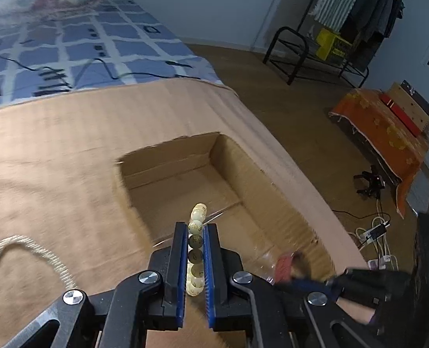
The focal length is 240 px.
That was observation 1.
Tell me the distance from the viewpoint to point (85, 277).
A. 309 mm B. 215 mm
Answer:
B
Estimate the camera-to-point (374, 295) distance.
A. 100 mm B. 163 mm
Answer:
B
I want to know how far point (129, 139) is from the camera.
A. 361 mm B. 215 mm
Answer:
A
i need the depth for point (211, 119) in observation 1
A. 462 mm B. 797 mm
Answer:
A
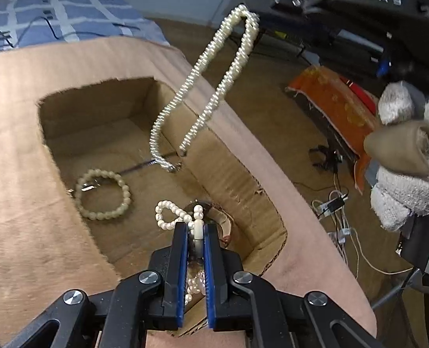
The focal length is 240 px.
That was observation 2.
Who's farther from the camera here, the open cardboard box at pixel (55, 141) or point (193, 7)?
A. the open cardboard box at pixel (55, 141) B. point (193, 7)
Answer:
B
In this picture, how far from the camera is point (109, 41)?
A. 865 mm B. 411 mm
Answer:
B
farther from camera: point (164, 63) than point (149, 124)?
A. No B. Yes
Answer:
B
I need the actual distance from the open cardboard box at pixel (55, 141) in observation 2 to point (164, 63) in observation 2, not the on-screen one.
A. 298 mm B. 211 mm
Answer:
A
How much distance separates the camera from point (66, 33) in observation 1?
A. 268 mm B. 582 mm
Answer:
B
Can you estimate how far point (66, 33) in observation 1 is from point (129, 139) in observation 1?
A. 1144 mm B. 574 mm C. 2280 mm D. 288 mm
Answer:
B
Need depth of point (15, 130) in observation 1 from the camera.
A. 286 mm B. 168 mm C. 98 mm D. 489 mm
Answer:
A
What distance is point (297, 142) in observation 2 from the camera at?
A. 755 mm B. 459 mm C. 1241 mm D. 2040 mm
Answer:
C
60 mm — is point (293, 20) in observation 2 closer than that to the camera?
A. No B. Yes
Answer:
A
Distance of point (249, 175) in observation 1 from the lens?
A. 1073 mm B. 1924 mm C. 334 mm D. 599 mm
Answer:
C
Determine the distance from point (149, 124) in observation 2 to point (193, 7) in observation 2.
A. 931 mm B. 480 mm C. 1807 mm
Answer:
C
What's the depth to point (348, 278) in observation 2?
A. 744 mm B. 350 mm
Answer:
B
